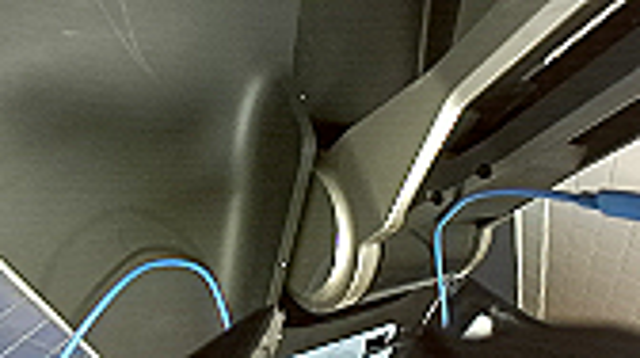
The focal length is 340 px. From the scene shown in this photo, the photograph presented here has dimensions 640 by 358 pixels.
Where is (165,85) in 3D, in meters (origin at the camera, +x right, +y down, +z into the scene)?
(-0.097, -0.067, 0.220)

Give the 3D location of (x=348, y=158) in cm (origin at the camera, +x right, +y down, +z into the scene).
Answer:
(2.3, -2.1, 23.5)

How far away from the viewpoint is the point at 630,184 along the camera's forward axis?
1.089 meters

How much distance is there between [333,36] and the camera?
31.6 cm

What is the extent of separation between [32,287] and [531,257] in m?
1.803

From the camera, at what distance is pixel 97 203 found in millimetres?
215

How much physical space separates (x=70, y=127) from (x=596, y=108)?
273 millimetres

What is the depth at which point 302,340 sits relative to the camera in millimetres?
357

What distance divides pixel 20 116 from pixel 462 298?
1058 mm

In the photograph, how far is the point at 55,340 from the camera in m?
0.542

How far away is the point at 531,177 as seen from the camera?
8.79 inches

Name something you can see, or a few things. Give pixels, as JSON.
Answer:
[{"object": "blue cable", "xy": [165, 264]}]

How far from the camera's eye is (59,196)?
20.2 centimetres

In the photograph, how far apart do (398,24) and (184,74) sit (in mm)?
241

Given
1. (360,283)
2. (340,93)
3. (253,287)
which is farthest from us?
(340,93)

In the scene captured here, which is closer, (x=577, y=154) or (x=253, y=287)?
(x=577, y=154)

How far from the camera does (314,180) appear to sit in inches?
9.91

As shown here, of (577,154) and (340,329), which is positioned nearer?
(577,154)
